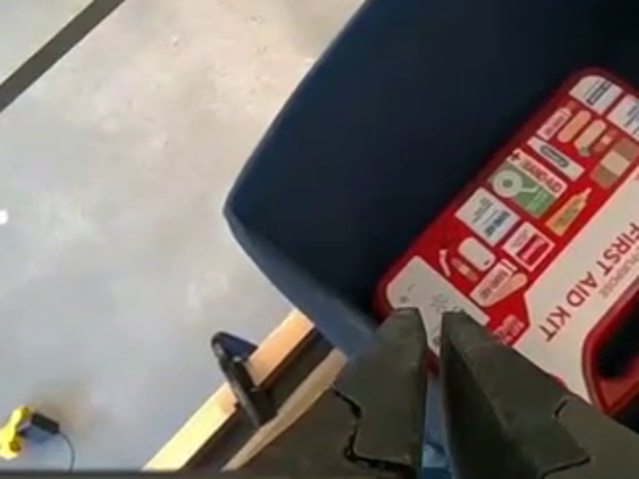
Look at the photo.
Is the point at x=384, y=444 more in the foreground than the point at x=309, y=212? (yes/no) Answer: yes
From where the camera is, is the point at x=226, y=0 the more distant one compared to the point at x=331, y=157? (yes/no) Answer: yes
How far do you reckon the point at x=101, y=94 is from the point at x=384, y=444? Roughly is fine. Reply in plain English. Answer: About 1.8 m apart.
